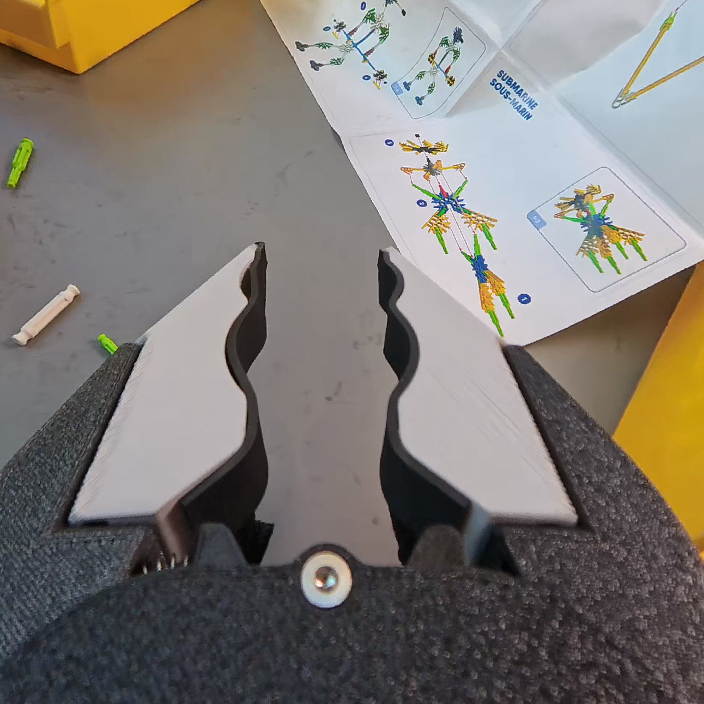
Query: Guess how far the folded instruction sheet at pixel [595, 59] is from the lens. In m, please. Roughly is fine. Just the number.
Result: 0.26
Query: From the camera's viewpoint, is the surface at [354, 548] closer in than the surface at [536, 430]?
Result: no
Query: Next: depth of the surface at [471, 289] minus depth of the surface at [559, 679]. In m, please. Roughly is fine. Just the number.
Result: 0.21
